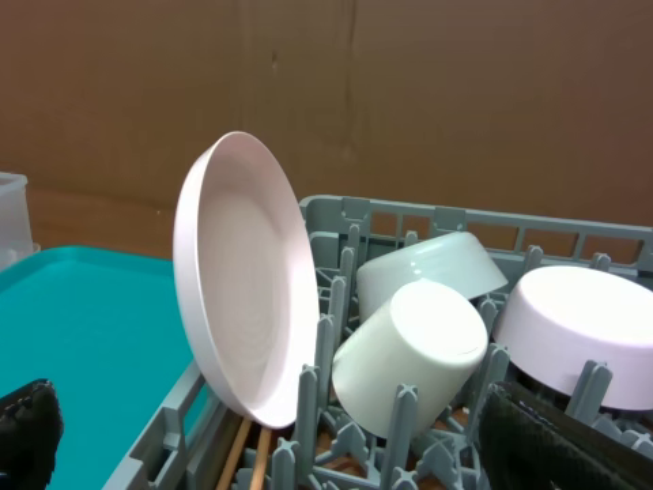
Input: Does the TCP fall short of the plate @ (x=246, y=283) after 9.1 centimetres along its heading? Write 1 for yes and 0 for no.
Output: 1
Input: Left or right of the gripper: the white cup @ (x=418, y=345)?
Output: right
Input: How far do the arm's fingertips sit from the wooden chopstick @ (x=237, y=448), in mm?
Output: 196 millimetres
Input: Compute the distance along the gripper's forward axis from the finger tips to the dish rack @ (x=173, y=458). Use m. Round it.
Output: 0.07 metres
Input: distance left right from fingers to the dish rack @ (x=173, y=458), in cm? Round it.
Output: left: 4 centimetres
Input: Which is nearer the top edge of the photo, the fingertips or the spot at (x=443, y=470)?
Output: the fingertips
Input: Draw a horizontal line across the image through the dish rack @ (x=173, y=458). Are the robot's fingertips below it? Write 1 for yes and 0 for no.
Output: 0
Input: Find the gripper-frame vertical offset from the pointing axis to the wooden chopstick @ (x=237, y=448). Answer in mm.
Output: down: 154 millimetres
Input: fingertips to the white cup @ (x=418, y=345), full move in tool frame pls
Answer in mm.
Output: right: 77 millimetres, down: 72 millimetres, forward: 115 millimetres
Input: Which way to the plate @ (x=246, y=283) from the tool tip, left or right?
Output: left
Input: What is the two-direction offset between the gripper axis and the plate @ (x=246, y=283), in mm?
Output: left: 16 millimetres, down: 80 millimetres
